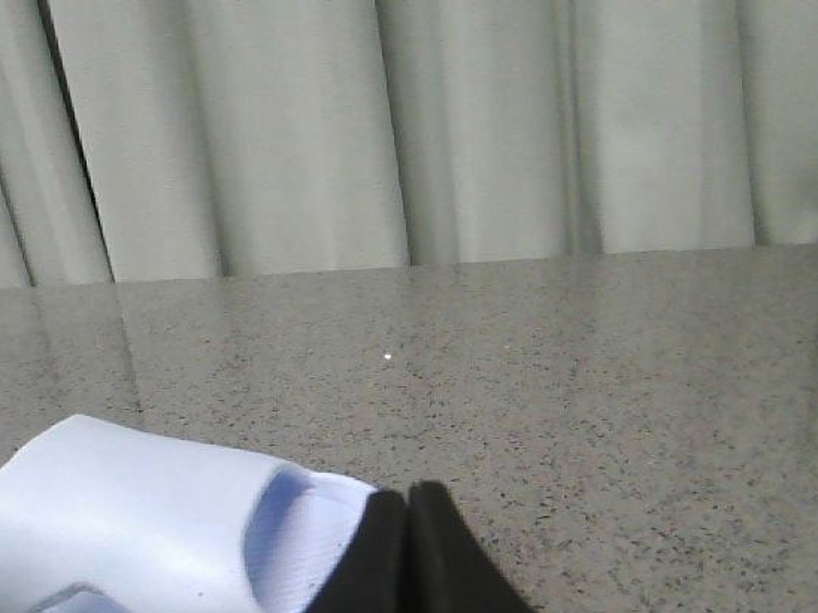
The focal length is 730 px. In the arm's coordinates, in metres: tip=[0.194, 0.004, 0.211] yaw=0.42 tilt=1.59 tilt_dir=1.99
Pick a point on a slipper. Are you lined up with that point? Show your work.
Slipper: at (129, 570)
Going straight down, the gripper lands: below the image
Error right in the image ≈ -0.083 m
Error up in the image ≈ 0.073 m
Image right, in the arm's axes = (cos(yaw), sin(yaw)) = (cos(0.42), sin(0.42)) = (0.913, 0.408)
Image up, in the arm's axes = (-sin(yaw), cos(yaw)) = (-0.408, 0.913)
Move = error right × image right + error up × image up = -0.083 × (0.913, 0.408) + 0.073 × (-0.408, 0.913) = (-0.106, 0.033) m
Goal = tip + move = (0.194, 0.004) + (-0.106, 0.033) = (0.088, 0.037) m
Length of the move = √((-0.106)² + 0.033²) = 0.111 m
Lined up (within 0.02 m)? 0.111 ≥ 0.02, so no
